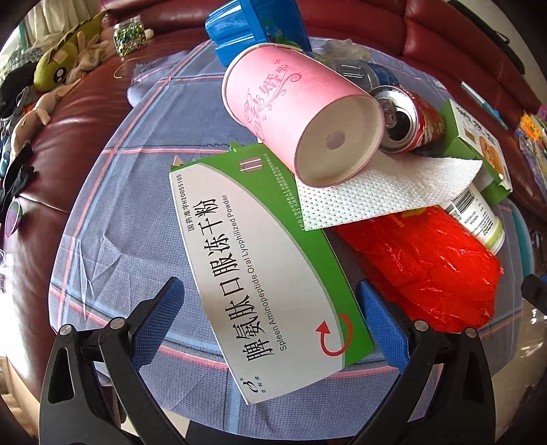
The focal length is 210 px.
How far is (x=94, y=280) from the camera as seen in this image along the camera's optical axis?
12.9 cm

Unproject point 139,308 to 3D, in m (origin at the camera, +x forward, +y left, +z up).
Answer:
(0.074, 0.056, -0.038)

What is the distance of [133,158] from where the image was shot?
0.592 ft

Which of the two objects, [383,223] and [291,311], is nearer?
[291,311]

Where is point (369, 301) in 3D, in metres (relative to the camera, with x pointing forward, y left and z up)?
(0.090, -0.050, -0.039)

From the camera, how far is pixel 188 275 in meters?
0.135

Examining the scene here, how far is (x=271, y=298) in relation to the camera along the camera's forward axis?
3.73 inches

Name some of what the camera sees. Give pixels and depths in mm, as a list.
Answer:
- pink paper cup (294, 113): 80 mm
- red plastic bag (427, 263): 114 mm
- white tissue (382, 192): 105 mm
- checked tablecloth (136, 205): 158 mm
- flat green-and-white medicine box (259, 260): 102 mm
- red can (410, 119): 114 mm

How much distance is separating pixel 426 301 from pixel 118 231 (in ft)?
0.797

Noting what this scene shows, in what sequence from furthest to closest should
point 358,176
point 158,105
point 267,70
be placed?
point 158,105 > point 358,176 > point 267,70

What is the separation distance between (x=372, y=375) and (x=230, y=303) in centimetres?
11.5

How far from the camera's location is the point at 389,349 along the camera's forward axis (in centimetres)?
6.5

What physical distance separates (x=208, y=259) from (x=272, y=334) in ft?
0.160

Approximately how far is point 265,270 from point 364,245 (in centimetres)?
7.8

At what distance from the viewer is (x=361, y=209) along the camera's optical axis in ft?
0.340

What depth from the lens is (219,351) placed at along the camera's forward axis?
0.115m

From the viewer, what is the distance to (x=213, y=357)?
113mm

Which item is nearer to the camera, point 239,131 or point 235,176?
point 235,176
